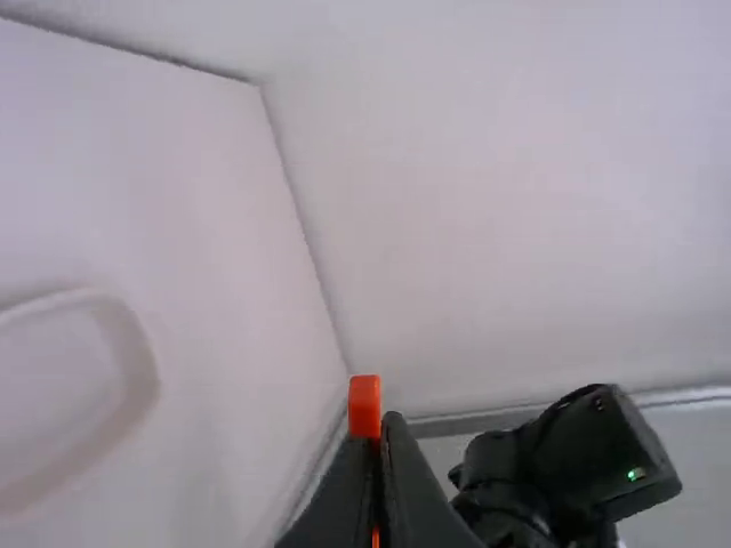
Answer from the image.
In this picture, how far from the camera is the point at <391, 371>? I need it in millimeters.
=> 998 mm
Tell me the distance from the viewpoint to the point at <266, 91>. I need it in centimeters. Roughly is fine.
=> 90 cm
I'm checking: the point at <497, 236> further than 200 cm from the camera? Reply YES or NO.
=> NO
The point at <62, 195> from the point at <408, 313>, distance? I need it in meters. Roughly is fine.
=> 0.66 m
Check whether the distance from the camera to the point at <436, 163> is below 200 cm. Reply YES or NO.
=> YES
